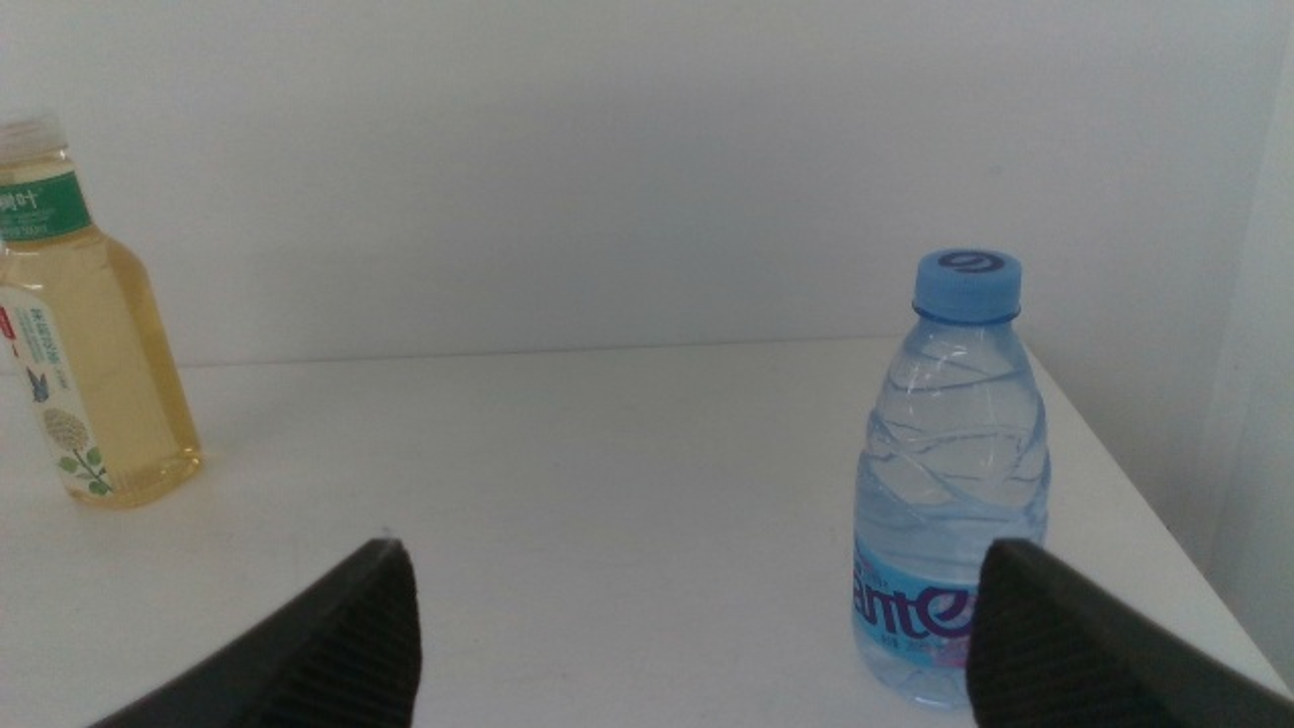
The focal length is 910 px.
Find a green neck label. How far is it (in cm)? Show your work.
Pixel: (43, 205)
Endpoints: (35, 181), (47, 237)
Apparent span = sqrt((47 - 35)^2 + (237 - 181)^2) = 57 px
Actual span: about 2.6 cm
Distance = focal length * actual span / apparent span = 910 * 2.6 / 57 = 41.5 cm
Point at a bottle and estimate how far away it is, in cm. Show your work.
Pixel: (955, 462)
Endpoints: (858, 475), (1048, 480)
Apparent span = sqrt((1048 - 858)^2 + (480 - 475)^2) = 190 px
Actual span: about 6.1 cm
Distance = focal length * actual span / apparent span = 910 * 6.1 / 190 = 29.2 cm
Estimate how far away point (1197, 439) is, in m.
0.667
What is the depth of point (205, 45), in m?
0.569
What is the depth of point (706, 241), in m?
0.616
